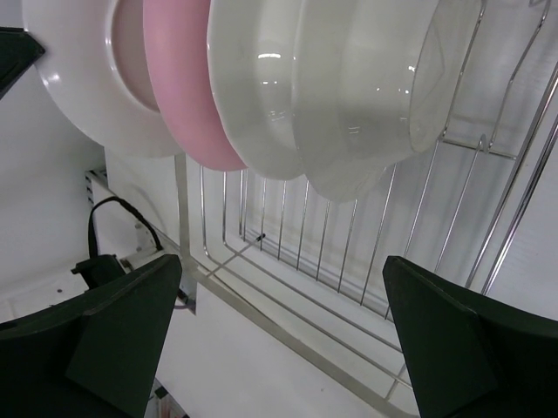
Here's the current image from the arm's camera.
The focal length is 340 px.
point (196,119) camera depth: 203 mm
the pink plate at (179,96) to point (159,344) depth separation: 67 mm
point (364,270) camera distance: 382 mm
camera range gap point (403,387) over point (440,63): 224 mm
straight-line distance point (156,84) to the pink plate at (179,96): 14 mm
